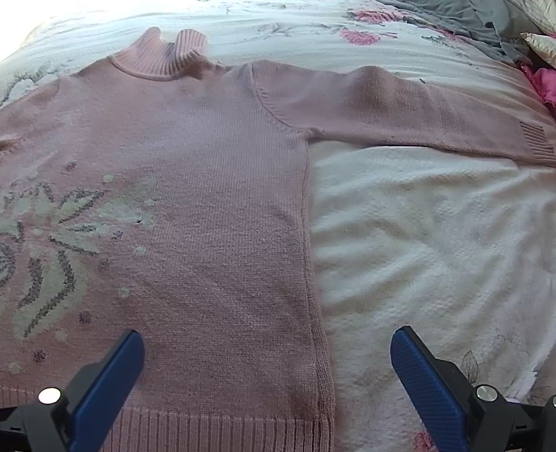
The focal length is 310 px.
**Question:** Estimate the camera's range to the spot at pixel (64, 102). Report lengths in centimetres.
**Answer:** approximately 35.5 cm

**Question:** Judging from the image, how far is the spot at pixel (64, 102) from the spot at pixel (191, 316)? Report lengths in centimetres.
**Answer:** approximately 38.1 cm

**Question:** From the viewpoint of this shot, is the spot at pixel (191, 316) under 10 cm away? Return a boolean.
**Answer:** false

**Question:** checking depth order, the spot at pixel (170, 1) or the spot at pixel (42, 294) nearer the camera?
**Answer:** the spot at pixel (42, 294)

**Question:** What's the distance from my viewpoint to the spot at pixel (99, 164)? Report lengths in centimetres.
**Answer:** approximately 31.2 cm

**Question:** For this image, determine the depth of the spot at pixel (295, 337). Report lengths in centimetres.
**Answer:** approximately 23.0 cm

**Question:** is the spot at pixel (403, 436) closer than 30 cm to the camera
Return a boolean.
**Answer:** true

